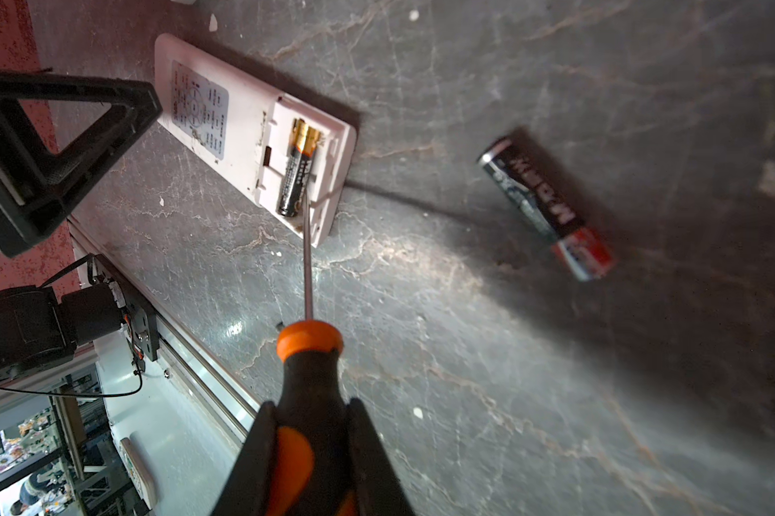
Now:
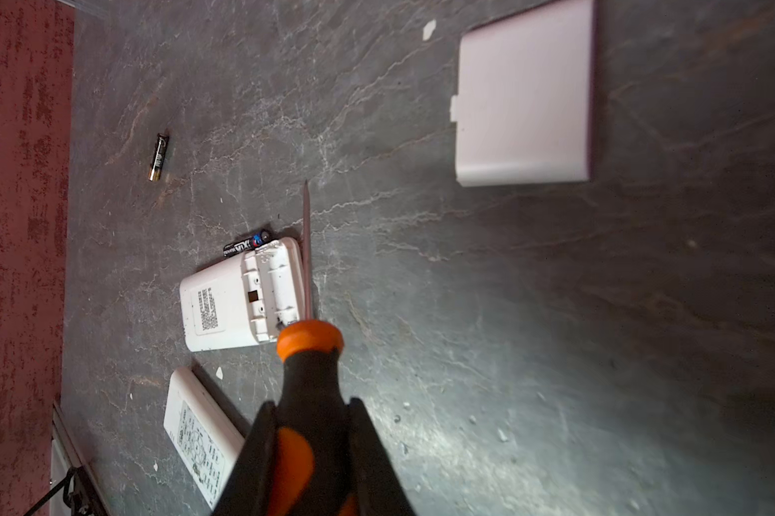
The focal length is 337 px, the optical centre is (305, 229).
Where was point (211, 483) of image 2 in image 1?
[215, 140]
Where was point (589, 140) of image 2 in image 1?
out of view
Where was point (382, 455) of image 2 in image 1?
on the gripper
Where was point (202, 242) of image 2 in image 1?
out of view
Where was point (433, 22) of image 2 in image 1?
out of view
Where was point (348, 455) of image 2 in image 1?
on the gripper
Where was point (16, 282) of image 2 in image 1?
out of view
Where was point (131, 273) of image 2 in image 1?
out of view
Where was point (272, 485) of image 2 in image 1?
on the gripper
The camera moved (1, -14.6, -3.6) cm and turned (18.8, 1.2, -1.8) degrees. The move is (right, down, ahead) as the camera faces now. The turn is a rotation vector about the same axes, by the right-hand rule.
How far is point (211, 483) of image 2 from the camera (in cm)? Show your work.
Same point in image 1: (215, 140)
Lens distortion: small, but non-square pixels can throw off triangulation
Depth by eye ≈ 22.6 cm
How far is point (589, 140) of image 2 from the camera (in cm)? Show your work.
Same point in image 1: out of view, so can't triangulate
Depth by eye ≈ 10.5 cm
